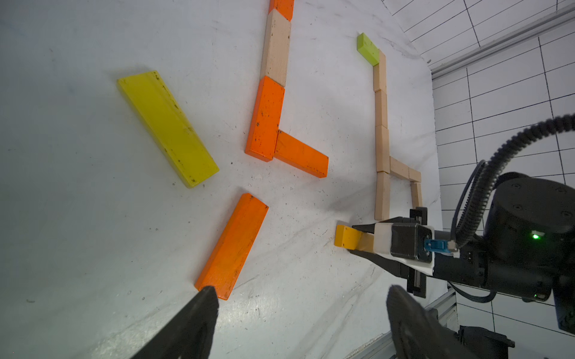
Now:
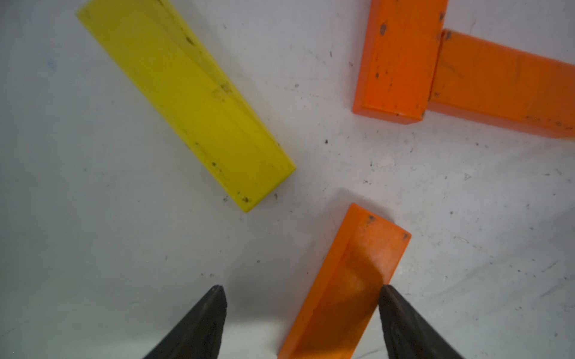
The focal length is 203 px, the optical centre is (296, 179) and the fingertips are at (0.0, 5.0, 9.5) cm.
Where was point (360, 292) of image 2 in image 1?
[246, 233]
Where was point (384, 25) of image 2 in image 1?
[258, 123]
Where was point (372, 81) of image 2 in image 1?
[253, 141]
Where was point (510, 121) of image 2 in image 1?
[302, 167]
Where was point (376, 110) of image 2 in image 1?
[254, 152]
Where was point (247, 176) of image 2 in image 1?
[195, 169]
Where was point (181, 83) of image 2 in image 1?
[169, 122]
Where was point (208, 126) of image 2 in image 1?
[179, 143]
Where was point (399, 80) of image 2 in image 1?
[263, 143]
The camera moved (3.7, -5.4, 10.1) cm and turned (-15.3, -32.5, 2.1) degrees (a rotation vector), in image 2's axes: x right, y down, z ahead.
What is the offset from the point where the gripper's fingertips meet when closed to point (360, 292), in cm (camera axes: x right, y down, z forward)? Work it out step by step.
In image 1: (246, 233)
Lens distortion: small
Without the rotation = (246, 233) rotated by (15.3, 32.5, -2.1) degrees = (366, 176)
Shift in y = 176 - 292 = -116 px
Pixels from centre = 176 - 179 = -3 px
Depth = (focal length * move down - pixels from centre * move ahead) / shift = (203 * (-5.4) - (-3) * 10.1) / (-116) = (-1096.2 - (-30.3)) / (-116) = -1065.9 / (-116) = 9.2 cm
Right of the camera ~ 2.9 cm
Down from the camera ~ 4.8 cm
Offset = (right, down, depth) - fingertips = (2.9, 4.8, 9.2) - (0.0, 5.0, 9.5) = (2.9, -0.2, -0.3) cm
Between the fingers? maybe
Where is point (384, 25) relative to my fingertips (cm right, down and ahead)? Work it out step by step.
In image 1: (258, 123)
Lens distortion: small
Without the rotation = (258, 123) rotated by (15.3, 32.5, -2.1) degrees = (377, 51)
Shift in y = 51 - 25 = 26 px
Pixels from centre = 51 - 179 = -128 px
Depth = (focal length * move down - pixels from centre * move ahead) / shift = (203 * (-5.4) - (-128) * 10.1) / 26 = (-1096.2 - (-1292.8)) / 26 = 196.6 / 26 = 7.6 cm
Right of the camera ~ 3.2 cm
Down from the camera ~ -5.4 cm
Offset = (right, down, depth) - fingertips = (3.2, -5.4, 7.6) - (0.0, 5.0, 9.5) = (3.2, -10.4, -1.9) cm
Between the fingers? no
